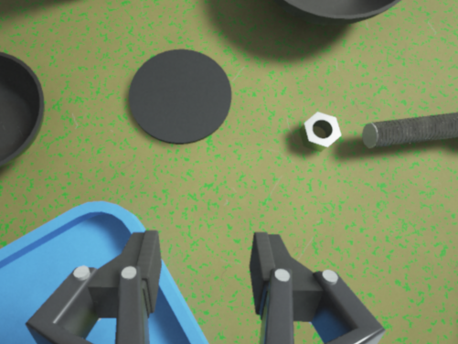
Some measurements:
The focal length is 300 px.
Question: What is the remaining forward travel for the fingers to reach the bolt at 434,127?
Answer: 12.8 centimetres

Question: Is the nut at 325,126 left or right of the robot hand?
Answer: Right

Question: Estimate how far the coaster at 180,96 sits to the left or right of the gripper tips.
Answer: Left: 2.3 centimetres

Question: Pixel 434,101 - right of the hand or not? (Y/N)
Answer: Y

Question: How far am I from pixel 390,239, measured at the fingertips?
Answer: 18.2 centimetres

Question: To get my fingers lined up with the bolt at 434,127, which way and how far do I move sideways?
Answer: Right: 17.1 centimetres

